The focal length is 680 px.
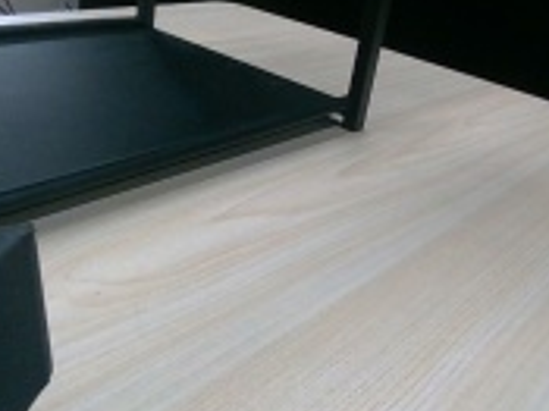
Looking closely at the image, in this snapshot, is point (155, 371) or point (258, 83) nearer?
point (155, 371)

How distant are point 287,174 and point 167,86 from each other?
0.109m

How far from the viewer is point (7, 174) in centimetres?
28.5

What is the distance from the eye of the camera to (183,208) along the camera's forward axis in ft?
0.959

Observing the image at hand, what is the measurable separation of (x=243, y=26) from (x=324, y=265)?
0.364 meters

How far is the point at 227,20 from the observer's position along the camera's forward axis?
598 millimetres

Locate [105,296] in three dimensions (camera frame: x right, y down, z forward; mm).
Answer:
(-57, 31, 235)

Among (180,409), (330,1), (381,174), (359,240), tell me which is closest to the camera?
(180,409)

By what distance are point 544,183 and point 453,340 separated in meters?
0.171

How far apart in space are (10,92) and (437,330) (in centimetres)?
25.5

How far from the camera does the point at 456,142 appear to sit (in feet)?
1.326

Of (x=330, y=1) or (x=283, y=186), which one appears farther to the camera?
(x=330, y=1)

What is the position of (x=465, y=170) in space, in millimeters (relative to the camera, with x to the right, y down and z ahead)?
(105, -19, 367)

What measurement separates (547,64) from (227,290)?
3.103ft

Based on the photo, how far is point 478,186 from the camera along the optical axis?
34.8 cm

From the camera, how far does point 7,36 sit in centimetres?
44.0

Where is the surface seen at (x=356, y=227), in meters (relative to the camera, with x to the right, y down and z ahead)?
(0.036, 0.009, 0.296)

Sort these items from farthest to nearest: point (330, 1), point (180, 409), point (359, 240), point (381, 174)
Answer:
point (330, 1), point (381, 174), point (359, 240), point (180, 409)

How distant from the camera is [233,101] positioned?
0.395 metres

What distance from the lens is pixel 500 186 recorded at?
35.1cm

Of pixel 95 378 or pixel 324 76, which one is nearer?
pixel 95 378

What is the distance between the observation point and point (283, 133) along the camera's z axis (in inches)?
14.75
